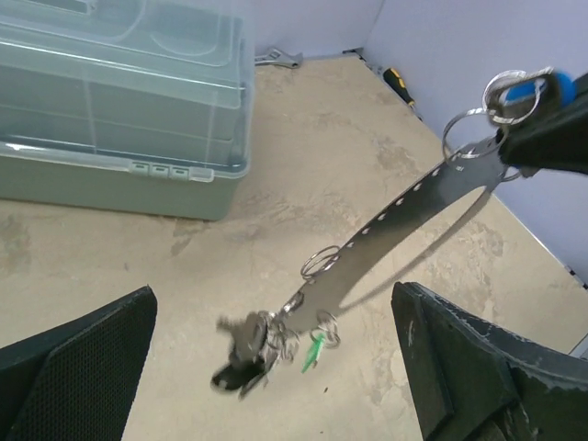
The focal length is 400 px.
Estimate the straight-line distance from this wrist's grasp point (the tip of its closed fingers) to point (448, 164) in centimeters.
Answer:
8.3

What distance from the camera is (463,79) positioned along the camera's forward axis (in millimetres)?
776

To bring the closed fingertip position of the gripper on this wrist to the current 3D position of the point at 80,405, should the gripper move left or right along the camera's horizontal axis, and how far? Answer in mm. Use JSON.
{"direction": "left", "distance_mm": 43}

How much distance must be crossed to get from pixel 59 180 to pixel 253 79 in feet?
0.772

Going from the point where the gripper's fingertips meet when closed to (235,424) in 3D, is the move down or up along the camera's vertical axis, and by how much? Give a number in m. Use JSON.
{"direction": "down", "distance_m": 0.177}

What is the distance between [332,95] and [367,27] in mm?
256

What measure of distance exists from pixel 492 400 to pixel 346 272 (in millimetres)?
119

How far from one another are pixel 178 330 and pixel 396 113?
2.002ft

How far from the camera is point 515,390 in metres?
0.067

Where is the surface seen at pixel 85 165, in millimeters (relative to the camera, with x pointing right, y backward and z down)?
(-207, -395, -54)

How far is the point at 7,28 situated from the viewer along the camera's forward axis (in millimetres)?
332

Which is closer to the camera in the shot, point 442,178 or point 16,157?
point 442,178

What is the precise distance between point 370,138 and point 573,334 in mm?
454

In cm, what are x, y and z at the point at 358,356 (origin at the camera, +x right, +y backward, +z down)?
(7.7, -46.6, 16.2)

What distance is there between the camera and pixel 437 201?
164 millimetres

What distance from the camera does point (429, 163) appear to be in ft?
2.415

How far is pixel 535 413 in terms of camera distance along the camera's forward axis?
0.061 metres

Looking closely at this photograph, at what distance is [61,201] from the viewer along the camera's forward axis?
46.9 cm

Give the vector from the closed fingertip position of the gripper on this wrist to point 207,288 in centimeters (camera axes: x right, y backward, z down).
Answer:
(-9.7, -32.0, 5.5)

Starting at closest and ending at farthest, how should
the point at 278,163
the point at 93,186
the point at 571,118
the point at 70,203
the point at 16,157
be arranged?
the point at 571,118, the point at 16,157, the point at 93,186, the point at 70,203, the point at 278,163

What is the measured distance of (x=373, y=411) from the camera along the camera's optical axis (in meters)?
0.432

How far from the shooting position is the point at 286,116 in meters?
0.705

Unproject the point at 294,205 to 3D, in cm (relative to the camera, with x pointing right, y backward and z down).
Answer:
(0.1, -58.2, -2.2)

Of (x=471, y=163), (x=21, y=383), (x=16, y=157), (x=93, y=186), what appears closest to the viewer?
(x=21, y=383)

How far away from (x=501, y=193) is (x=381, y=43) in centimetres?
43.8

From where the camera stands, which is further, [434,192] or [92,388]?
[434,192]

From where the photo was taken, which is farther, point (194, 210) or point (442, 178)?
point (194, 210)
